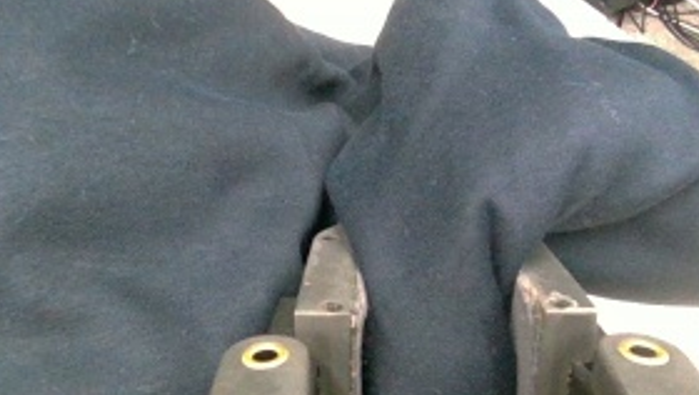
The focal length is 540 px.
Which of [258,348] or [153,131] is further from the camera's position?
[153,131]

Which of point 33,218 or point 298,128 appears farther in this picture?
point 298,128

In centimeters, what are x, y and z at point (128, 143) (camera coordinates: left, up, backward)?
(3.8, 0.9, -9.5)

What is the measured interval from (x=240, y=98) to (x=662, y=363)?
95 millimetres

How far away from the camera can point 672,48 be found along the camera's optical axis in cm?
160.2

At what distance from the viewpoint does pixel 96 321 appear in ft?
0.28

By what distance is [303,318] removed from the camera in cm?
7.5

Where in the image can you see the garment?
[443, 238]

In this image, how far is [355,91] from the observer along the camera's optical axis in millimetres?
137

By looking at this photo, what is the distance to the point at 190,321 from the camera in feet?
0.29

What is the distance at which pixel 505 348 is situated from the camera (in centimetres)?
8.4

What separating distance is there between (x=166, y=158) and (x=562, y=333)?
7.0 cm

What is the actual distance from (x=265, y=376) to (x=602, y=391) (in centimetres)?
4.0

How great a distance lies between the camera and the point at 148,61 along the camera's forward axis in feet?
0.36

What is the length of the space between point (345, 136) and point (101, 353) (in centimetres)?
6.7

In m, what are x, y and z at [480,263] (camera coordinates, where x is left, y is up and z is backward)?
(-0.021, -0.010, -0.084)

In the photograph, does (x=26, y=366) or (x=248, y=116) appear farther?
(x=248, y=116)

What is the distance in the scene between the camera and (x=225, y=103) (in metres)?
0.11
